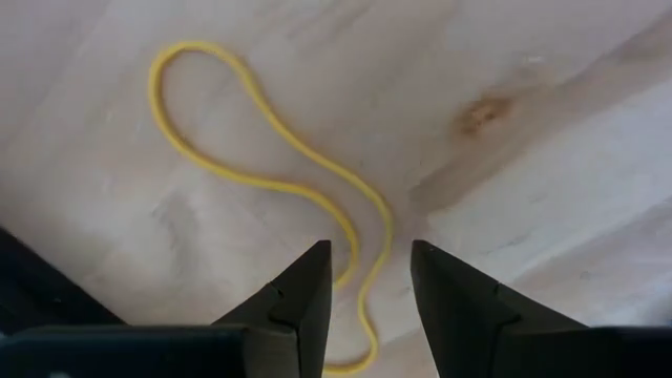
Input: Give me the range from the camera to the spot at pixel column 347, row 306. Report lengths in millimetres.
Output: ~133 millimeters
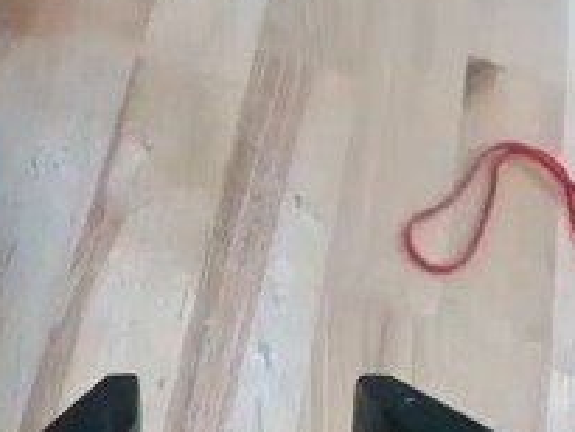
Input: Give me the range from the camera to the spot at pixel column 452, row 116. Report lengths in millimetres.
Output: ~408 millimeters
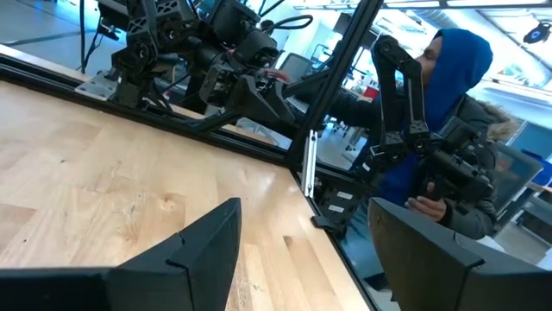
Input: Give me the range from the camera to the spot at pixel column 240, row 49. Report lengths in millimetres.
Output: ~439 millimeters
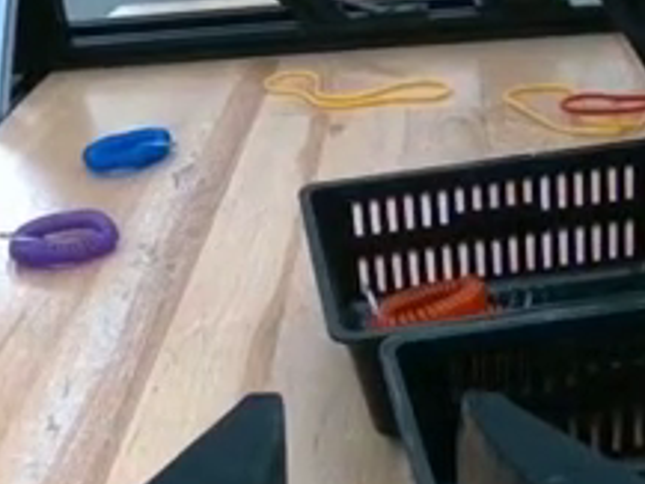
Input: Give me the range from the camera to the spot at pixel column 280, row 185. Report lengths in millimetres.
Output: ~518 millimeters
